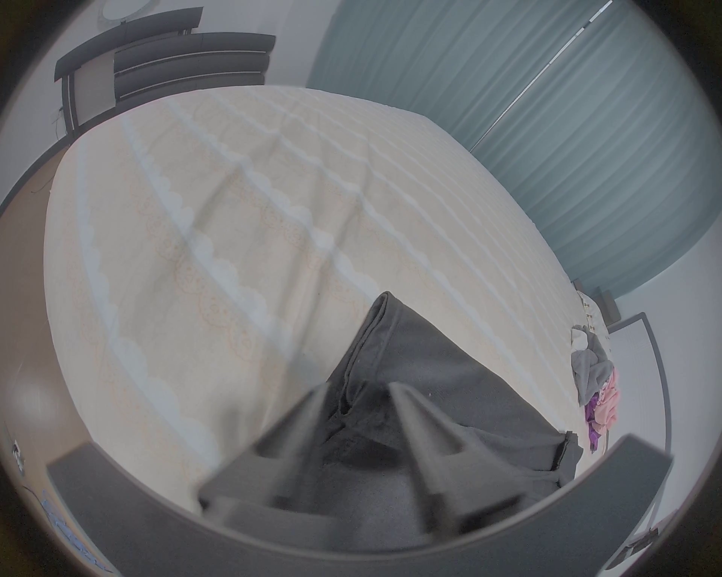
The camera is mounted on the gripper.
The range from the camera to the surface at (357, 258) is 164 mm.
From the lens, the surface at (238, 193) is about 136 mm away.
distance from the surface at (393, 172) to the surface at (336, 357) is roughly 274 mm
The front-to-back separation from the surface at (295, 349) back to the surface at (258, 128) is 77 mm.
The picture puts the surface at (393, 172) at a depth of 268 mm.
distance from the surface at (295, 349) to the surface at (238, 193) is roughly 133 mm
From the lens, the surface at (527, 200) is about 1036 mm away.
The surface at (336, 357) lies at roughly 121 mm from the camera.
